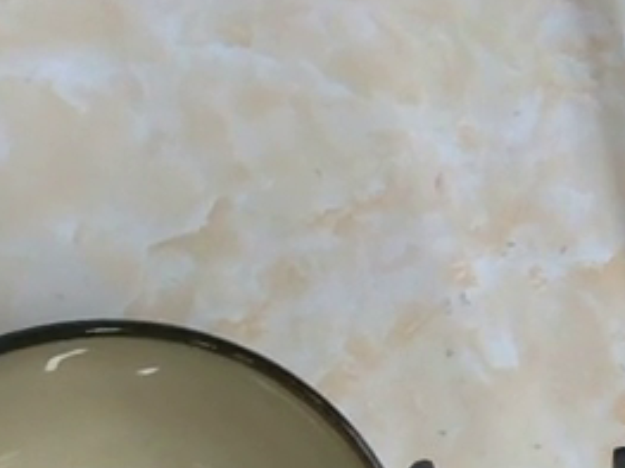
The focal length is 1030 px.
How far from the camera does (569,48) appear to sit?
15.02 inches

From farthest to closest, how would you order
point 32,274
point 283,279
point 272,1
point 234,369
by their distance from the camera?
point 272,1
point 283,279
point 32,274
point 234,369

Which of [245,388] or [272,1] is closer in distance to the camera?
[245,388]

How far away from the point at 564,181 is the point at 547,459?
10.1 centimetres

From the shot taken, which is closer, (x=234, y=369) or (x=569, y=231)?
(x=234, y=369)

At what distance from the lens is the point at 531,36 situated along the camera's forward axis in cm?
37.6

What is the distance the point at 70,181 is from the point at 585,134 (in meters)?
0.182

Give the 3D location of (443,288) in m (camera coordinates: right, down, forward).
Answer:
(0.042, 0.017, 0.331)

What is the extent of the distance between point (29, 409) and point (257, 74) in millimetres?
136

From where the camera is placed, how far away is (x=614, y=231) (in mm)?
366

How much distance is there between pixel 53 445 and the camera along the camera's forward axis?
9.89 inches

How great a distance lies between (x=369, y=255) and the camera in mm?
325

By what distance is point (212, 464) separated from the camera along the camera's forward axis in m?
0.249

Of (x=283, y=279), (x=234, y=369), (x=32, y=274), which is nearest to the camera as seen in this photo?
(x=234, y=369)

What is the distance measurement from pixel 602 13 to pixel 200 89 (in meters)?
0.166

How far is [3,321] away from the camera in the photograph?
0.918ft

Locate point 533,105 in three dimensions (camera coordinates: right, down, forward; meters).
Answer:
(0.079, -0.046, 0.368)

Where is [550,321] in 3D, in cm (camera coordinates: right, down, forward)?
(8.1, 3.0, 34.3)

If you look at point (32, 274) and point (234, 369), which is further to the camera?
point (32, 274)

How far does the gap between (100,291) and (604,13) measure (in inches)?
8.73

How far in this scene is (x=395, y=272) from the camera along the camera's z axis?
1.072 ft

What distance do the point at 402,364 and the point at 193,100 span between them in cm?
9.9

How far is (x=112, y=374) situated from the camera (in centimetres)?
23.1
